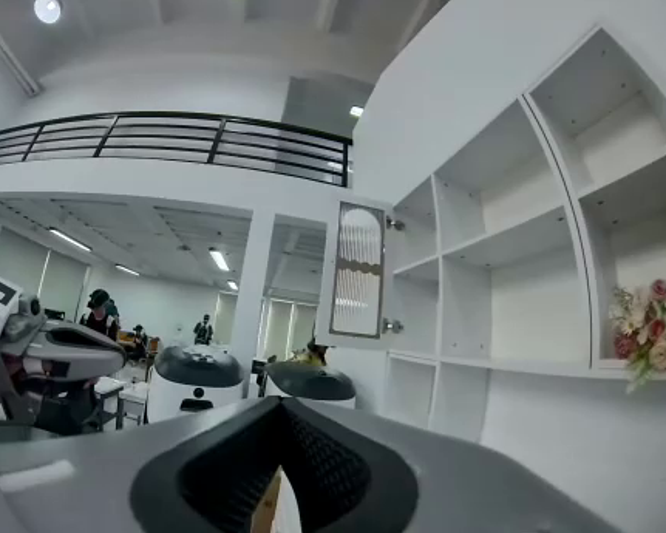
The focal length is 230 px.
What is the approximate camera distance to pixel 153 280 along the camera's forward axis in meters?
4.653

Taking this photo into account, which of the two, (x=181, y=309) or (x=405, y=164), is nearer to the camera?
(x=405, y=164)

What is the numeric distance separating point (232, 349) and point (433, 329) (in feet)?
4.778

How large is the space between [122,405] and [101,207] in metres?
2.510

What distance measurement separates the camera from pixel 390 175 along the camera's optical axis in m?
1.632

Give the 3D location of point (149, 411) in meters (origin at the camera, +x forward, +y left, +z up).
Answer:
(0.822, 0.907, -0.743)

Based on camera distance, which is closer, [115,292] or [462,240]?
[462,240]

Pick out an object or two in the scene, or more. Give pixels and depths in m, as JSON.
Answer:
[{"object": "arched glassy inset", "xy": [354, 260], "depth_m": 0.945}]

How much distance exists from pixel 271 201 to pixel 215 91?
7.269 ft

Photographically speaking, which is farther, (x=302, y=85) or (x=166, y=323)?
(x=166, y=323)

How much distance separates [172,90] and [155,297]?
4.474 m

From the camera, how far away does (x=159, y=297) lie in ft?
15.161

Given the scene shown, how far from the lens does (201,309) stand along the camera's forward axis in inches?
192.99

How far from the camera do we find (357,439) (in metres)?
0.069

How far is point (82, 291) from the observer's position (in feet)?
12.905

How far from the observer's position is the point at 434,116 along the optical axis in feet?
3.836

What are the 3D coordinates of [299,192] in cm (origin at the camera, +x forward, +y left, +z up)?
(217.1, 30.5, 70.6)

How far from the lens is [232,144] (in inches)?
89.06
